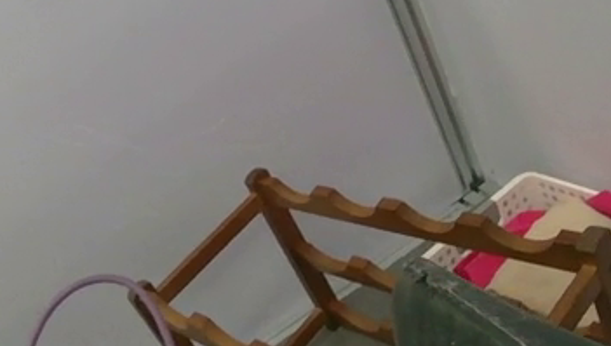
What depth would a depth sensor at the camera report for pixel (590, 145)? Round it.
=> The camera is 94 cm from pixel (590, 145).
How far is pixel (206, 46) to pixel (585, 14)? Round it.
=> Just about 44 cm.
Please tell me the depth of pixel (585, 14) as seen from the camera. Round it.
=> 81 cm from the camera.
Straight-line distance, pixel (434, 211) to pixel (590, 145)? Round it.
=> Around 33 cm, point to point.
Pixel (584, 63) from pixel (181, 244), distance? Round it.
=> Looks like 55 cm.
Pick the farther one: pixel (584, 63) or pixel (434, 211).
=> It would be pixel (434, 211).
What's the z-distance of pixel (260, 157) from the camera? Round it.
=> Somewhere near 107 cm.
